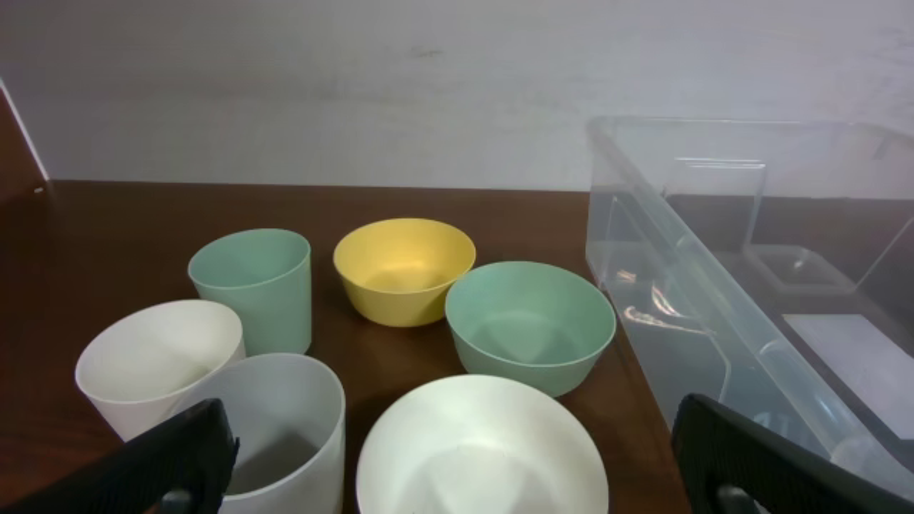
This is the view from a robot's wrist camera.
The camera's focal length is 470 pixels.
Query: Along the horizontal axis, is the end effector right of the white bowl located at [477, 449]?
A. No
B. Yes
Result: A.
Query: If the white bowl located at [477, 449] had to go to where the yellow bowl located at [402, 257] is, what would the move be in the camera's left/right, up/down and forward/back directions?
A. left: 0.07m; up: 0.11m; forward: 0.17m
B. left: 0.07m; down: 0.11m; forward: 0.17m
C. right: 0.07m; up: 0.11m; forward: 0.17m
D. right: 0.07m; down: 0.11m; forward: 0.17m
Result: A.
